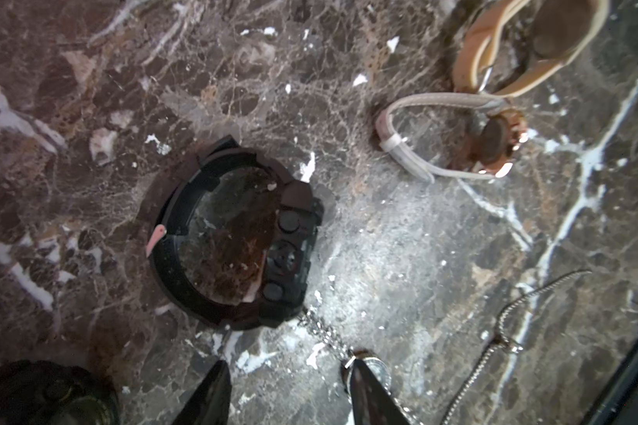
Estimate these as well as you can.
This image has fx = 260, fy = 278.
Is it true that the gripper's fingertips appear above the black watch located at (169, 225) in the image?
No.
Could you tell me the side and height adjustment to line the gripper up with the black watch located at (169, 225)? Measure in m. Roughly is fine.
Left 0.05 m, up 0.03 m.
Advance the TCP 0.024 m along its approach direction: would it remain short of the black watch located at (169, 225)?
Yes.
